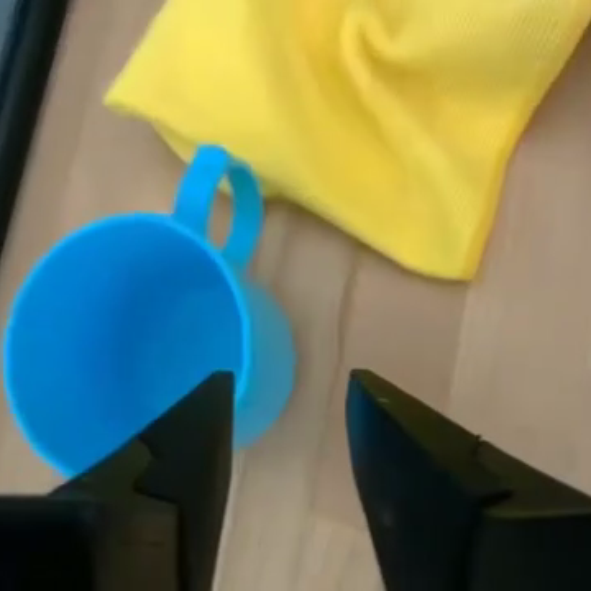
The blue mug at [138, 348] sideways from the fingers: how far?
Left by 1.9 inches.
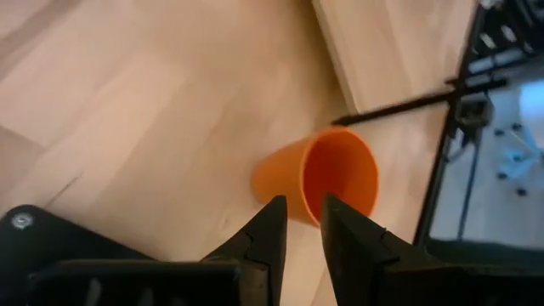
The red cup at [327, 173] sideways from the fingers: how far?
Right by 1.4 inches.
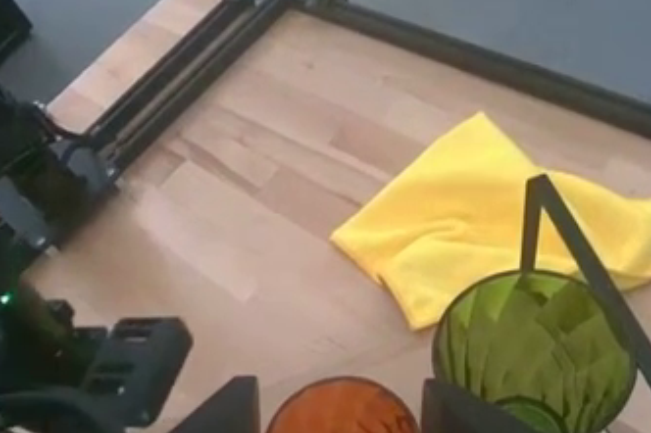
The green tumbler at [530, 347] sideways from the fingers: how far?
Right by 4.8 inches.
